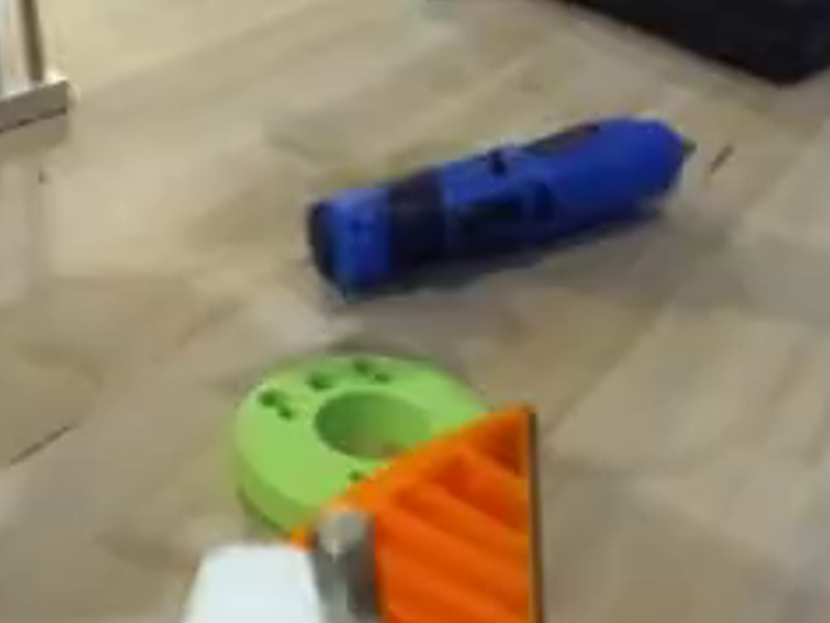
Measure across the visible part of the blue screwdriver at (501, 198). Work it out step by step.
Actual span ≈ 4.6 cm
Endpoints: (488, 150), (516, 251)
Apparent span = √((516 − 488)² + (251 − 150)²) = 105 px
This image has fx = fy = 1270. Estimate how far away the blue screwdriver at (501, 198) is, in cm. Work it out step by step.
Distance = focal length × actual span ÷ apparent span = 1270 × 4.6 ÷ 105 = 55.6 cm
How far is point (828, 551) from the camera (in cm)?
44.0
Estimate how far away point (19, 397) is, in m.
0.443
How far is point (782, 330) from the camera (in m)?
0.558
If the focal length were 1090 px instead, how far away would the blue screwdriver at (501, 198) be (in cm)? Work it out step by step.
Distance = focal length × actual span ÷ apparent span = 1090 × 4.6 ÷ 105 = 47.8 cm
